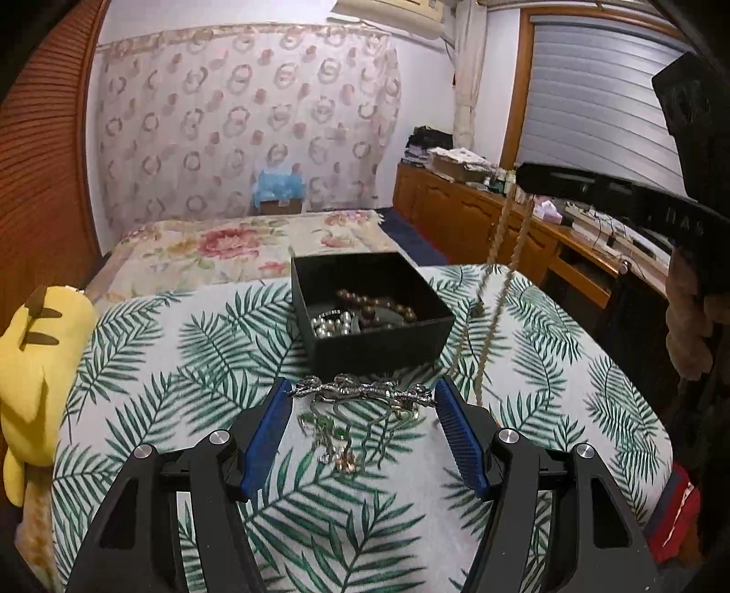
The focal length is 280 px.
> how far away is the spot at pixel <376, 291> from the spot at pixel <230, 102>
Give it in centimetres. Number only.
192.6
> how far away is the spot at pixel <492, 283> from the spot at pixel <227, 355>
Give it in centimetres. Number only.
39.0
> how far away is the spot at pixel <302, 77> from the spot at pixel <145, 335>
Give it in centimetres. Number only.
204.1
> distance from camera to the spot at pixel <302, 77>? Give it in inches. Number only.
56.0
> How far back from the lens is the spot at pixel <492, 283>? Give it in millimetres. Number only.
420
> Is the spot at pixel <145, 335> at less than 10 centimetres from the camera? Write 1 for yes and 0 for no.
0
